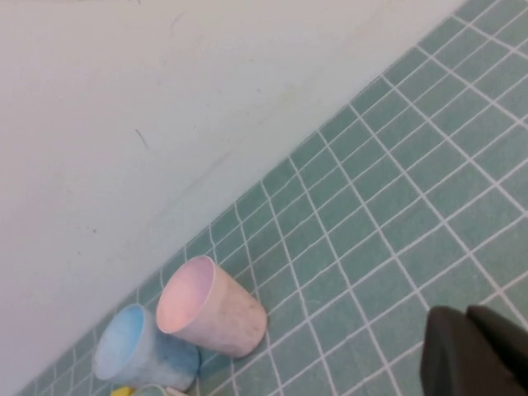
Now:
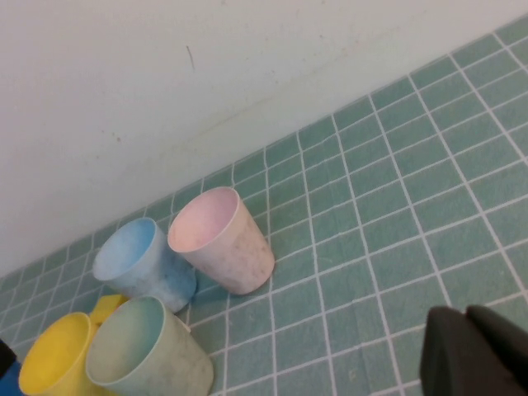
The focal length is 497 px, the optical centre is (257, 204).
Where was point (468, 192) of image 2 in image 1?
[426, 204]
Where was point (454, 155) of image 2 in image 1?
[406, 170]
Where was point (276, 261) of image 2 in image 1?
[268, 313]
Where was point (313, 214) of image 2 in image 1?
[292, 258]
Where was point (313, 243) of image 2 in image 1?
[298, 288]
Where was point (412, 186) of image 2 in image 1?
[376, 209]
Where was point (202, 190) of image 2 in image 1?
[186, 258]
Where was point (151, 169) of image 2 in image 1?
[133, 251]
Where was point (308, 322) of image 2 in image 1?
[311, 369]
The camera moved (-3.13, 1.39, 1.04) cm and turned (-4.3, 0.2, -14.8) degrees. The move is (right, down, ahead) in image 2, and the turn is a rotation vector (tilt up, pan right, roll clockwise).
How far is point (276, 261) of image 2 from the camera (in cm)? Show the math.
In image 1: (268, 313)
Lens distortion: small
Without the rotation = (268, 313) rotated by (4.3, -0.2, 14.8) degrees = (243, 274)
Parallax in x = 243 − 276 = -33 px
Pixels from centre = 243 − 257 = -14 px
Depth = (focal length × move right − pixels from centre × move ahead) / parallax = (497 × (-3.13) − (-14) × 1.04) / (-33) = (-1555.61 − (-14.56)) / (-33) = -1541.05 / (-33) = 46.7 cm
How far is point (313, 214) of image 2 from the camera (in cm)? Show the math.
In image 1: (292, 258)
Lens distortion: small
Without the rotation = (292, 258) rotated by (4.3, -0.2, 14.8) degrees = (280, 228)
Parallax in x = 280 − 313 = -33 px
Pixels from centre = 280 − 257 = 23 px
Depth = (focal length × move right − pixels from centre × move ahead) / parallax = (497 × (-3.13) − 23 × 1.04) / (-33) = (-1555.61 − 23.92) / (-33) = -1579.53 / (-33) = 47.9 cm
